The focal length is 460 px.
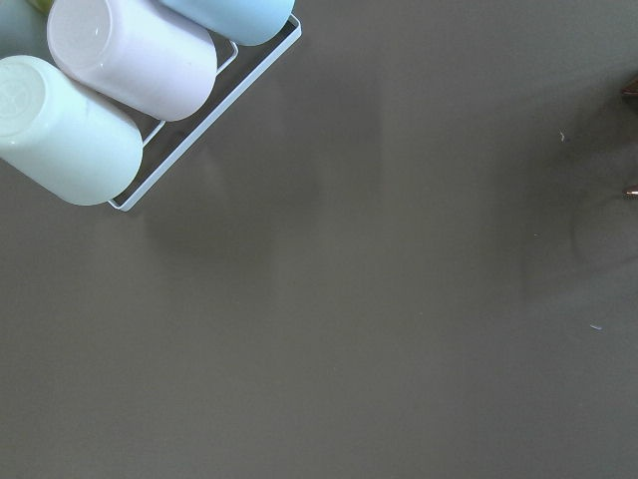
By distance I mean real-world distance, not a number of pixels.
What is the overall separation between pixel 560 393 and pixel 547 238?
12.8 cm

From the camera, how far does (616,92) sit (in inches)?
15.69

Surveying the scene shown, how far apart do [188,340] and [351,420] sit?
0.497 ft

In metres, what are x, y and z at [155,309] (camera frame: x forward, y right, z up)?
(0.396, -0.140, -0.058)

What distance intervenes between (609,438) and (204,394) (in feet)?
1.097

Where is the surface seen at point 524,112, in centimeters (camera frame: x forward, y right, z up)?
(40.0, 17.7, 11.2)

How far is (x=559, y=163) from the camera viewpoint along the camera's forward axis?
395 millimetres

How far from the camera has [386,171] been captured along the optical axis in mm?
399

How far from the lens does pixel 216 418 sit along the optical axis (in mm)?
387

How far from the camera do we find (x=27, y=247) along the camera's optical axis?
0.404 m

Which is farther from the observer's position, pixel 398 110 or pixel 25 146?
pixel 398 110

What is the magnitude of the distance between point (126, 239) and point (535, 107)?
1.221 feet

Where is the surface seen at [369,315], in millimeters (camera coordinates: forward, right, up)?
(390, 42, -62)

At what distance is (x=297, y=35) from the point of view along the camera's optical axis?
40.8 cm

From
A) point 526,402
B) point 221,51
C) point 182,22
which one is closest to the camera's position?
point 182,22

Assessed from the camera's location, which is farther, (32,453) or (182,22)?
(32,453)

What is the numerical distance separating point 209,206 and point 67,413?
21.3 centimetres

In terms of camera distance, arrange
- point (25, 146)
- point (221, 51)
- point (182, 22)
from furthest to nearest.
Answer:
point (221, 51), point (182, 22), point (25, 146)

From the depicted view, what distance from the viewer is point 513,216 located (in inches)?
15.46

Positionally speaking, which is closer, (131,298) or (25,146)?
(25,146)

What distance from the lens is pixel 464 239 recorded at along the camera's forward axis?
0.392 meters

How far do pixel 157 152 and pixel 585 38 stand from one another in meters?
0.388

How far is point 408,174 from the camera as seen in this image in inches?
15.69
